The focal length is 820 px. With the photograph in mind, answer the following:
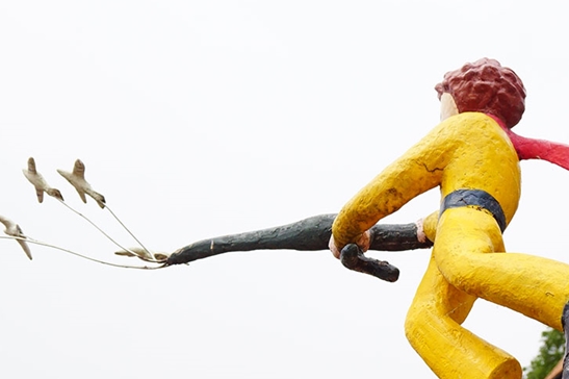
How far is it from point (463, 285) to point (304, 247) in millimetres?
1002

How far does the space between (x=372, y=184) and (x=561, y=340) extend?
747 inches

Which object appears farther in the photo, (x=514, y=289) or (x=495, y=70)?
(x=495, y=70)

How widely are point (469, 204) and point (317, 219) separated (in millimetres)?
769

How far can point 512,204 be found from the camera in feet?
9.80

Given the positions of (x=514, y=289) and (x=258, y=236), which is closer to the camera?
(x=514, y=289)

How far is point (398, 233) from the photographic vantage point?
3505 mm

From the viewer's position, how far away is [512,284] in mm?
2463

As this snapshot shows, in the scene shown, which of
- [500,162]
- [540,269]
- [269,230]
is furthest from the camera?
[269,230]

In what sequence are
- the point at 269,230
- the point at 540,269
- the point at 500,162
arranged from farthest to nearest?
the point at 269,230, the point at 500,162, the point at 540,269

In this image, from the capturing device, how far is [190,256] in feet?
12.4

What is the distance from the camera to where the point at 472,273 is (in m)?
2.57

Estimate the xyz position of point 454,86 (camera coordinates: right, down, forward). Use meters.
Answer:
(0.67, -0.40, 3.28)

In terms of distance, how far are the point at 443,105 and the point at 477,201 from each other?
60 cm

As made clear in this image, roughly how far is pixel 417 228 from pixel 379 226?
0.17 meters

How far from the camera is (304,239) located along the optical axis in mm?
3469

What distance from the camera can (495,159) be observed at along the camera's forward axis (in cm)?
297

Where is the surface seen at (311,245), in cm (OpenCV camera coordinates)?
(11, 24, 346)

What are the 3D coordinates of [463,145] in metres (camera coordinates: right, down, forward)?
(0.64, -0.16, 2.98)

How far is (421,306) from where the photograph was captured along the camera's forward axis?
2864 millimetres

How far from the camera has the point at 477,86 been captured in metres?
3.21

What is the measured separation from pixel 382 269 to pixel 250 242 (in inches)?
23.6

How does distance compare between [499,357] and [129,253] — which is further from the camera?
[129,253]
